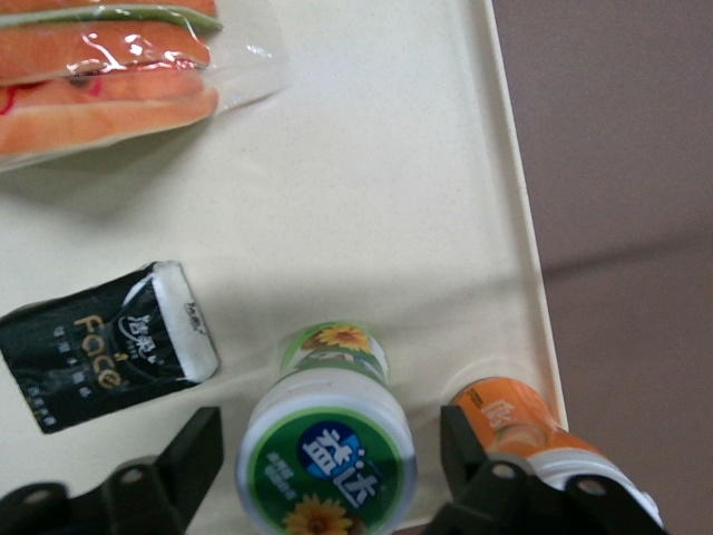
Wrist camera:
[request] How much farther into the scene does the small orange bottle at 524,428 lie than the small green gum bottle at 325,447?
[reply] about 43 millimetres
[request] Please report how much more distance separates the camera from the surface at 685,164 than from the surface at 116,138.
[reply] about 61 millimetres
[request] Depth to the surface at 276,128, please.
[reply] about 192 millimetres
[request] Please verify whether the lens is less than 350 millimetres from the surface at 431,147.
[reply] yes
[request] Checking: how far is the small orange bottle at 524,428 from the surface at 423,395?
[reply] about 56 millimetres
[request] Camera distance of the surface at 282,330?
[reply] about 206 millimetres
